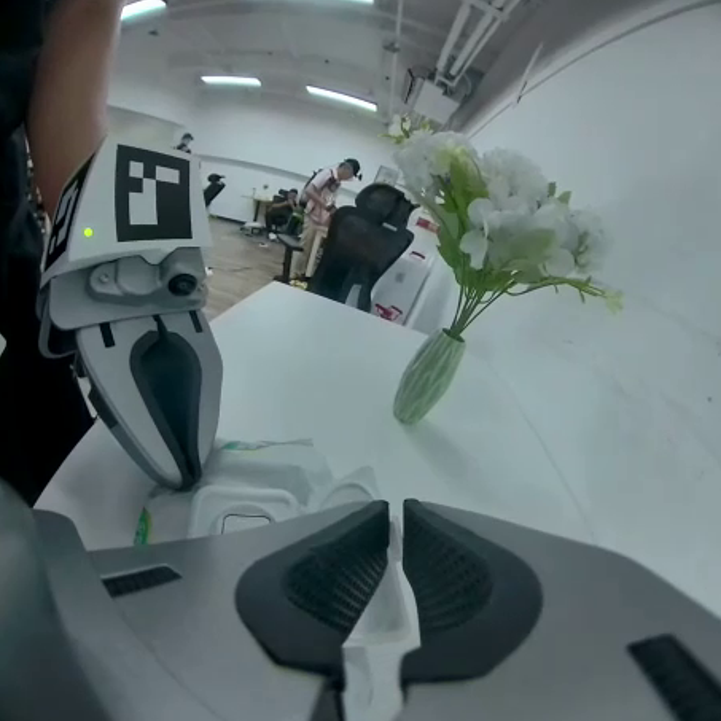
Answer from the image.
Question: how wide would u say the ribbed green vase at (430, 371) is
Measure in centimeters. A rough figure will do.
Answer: 6cm

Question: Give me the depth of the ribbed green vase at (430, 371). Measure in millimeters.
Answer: 272mm

